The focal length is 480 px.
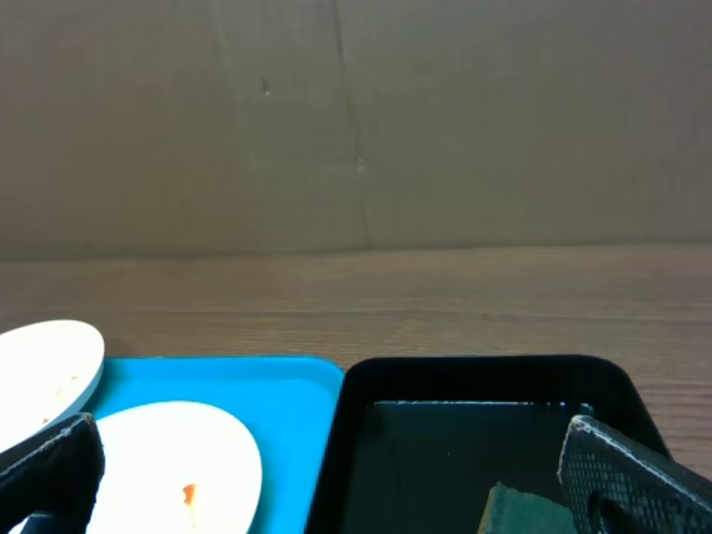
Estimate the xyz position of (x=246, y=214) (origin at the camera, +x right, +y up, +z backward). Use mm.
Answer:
(-159, 76, -690)

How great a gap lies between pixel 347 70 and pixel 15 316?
545 millimetres

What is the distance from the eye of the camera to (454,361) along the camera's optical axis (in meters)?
0.354

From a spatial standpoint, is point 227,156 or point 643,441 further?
point 227,156

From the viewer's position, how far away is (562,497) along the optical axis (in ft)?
0.934

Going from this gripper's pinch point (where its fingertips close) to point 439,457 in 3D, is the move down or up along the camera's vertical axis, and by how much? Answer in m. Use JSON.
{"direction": "down", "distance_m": 0.092}

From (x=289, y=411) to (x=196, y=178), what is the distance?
420mm

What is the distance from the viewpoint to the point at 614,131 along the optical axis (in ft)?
1.778

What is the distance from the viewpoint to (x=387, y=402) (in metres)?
0.373

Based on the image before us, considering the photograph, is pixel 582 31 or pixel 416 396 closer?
pixel 416 396

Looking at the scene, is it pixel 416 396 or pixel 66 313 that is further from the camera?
pixel 66 313

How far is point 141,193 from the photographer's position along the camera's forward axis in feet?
2.337

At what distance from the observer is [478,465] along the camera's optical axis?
314 millimetres

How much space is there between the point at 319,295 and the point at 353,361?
142mm

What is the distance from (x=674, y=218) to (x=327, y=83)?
436 mm

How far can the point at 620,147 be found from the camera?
21.62 inches

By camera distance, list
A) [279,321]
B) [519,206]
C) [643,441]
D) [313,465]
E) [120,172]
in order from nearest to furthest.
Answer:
[643,441] → [313,465] → [279,321] → [519,206] → [120,172]

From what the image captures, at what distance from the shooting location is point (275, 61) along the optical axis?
579 millimetres

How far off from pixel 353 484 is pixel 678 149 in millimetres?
497

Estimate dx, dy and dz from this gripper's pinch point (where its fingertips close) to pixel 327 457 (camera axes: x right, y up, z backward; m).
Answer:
(-0.012, -0.079, -0.190)

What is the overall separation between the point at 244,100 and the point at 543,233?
41.6 cm

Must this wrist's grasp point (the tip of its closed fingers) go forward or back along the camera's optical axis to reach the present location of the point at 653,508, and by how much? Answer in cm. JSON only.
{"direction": "back", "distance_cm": 2.3}

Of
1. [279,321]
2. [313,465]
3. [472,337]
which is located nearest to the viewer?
[313,465]

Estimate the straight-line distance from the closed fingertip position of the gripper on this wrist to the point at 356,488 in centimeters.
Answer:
23.7

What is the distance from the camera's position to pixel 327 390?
40.1cm

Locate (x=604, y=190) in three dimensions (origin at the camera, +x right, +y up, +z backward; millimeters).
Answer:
(289, 89, -575)

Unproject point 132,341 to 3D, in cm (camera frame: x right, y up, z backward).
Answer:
(-25.0, -8.4, -52.3)
